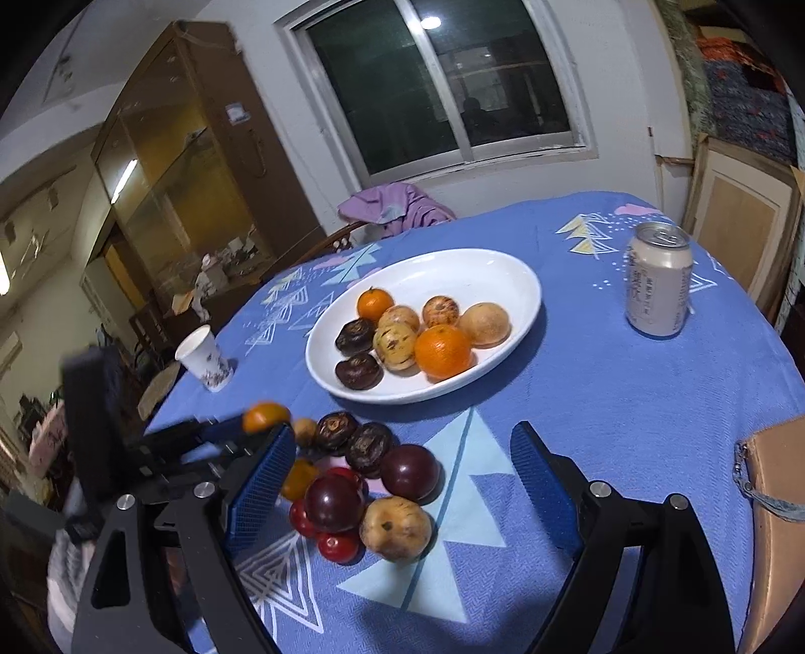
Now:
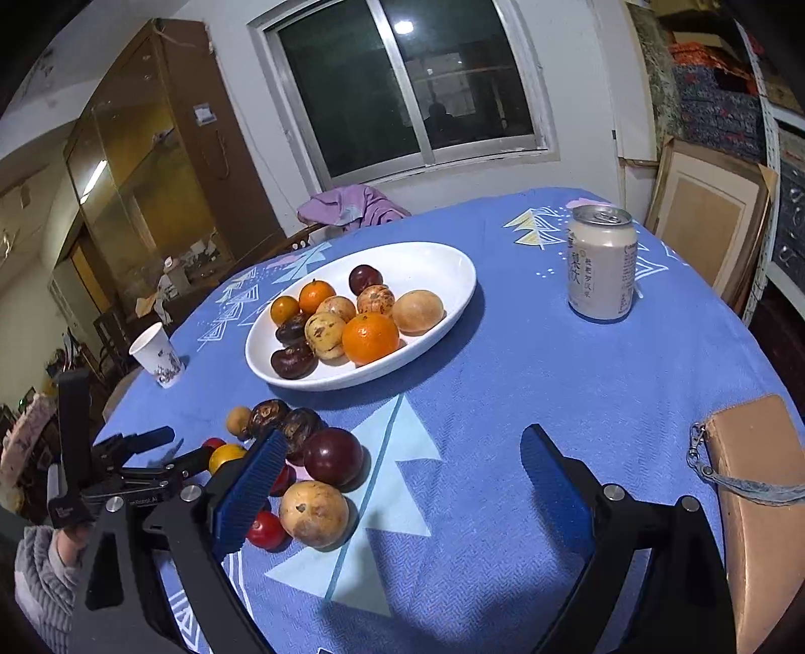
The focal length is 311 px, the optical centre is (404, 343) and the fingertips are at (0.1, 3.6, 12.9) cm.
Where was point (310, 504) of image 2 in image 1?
[398, 523]
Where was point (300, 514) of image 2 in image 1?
[386, 532]
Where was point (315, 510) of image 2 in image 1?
[404, 530]
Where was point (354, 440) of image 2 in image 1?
[431, 457]
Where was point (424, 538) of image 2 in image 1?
[499, 549]
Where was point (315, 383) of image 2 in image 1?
[389, 398]
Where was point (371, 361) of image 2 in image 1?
[448, 376]
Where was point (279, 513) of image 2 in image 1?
[361, 530]
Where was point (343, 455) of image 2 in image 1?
[421, 471]
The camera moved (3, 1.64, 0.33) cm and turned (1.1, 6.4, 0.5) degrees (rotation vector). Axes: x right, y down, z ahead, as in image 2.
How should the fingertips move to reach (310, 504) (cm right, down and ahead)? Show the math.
Match in image 1: (398, 523)
Lens distortion: too large to triangulate
Depth ≈ 15.4 cm
Right of the camera ≈ -5.4 cm
Down from the camera ≈ 9.2 cm
From the fingertips = (right, down, depth) - fingertips = (-5.4, 9.2, 15.4) - (0.1, 3.6, 12.9) = (-5.5, 5.6, 2.5) cm
Would the fingertips close on that exact spot? no
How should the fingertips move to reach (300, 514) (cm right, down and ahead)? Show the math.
Match in image 1: (386, 532)
Lens distortion: too large to triangulate
Depth ≈ 15.1 cm
Right of the camera ≈ -6.0 cm
Down from the camera ≈ 9.8 cm
From the fingertips = (right, down, depth) - fingertips = (-6.0, 9.8, 15.1) - (0.1, 3.6, 12.9) = (-6.1, 6.2, 2.2) cm
Would the fingertips close on that exact spot? no
